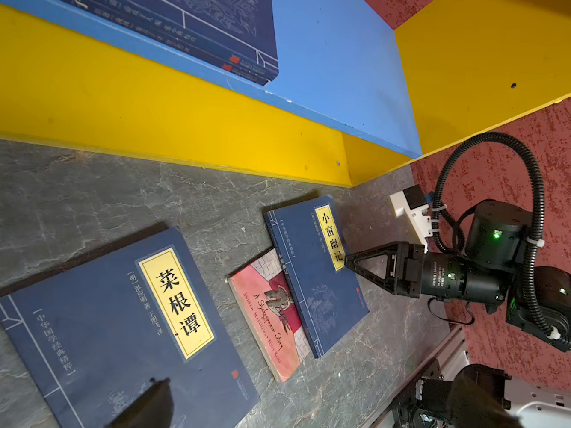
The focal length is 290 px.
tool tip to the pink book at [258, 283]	9.9 inches
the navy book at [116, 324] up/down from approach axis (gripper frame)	3.1 inches down
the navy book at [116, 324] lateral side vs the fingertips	left
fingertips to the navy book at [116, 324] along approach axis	4.5 inches
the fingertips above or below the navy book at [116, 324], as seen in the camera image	below
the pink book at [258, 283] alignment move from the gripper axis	2.3 inches left, then 4.6 inches down
